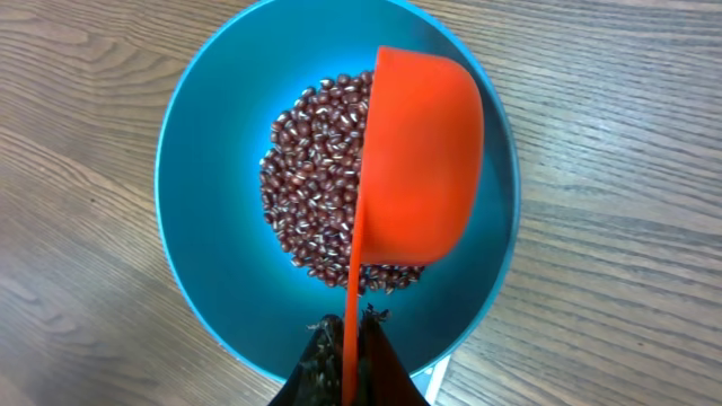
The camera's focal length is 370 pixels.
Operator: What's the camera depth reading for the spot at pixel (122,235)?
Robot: Approximately 13.4 inches.
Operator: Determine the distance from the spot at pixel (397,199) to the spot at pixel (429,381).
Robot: Approximately 6.7 inches.
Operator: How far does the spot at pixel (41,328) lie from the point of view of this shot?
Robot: Approximately 15.5 inches.
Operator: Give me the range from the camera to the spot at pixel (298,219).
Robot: Approximately 8.4 inches.
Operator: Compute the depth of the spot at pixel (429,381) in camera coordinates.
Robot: Approximately 8.8 inches.
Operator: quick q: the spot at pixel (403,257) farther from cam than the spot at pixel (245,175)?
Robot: No.
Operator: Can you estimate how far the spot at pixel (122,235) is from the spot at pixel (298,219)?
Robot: Approximately 8.9 inches.
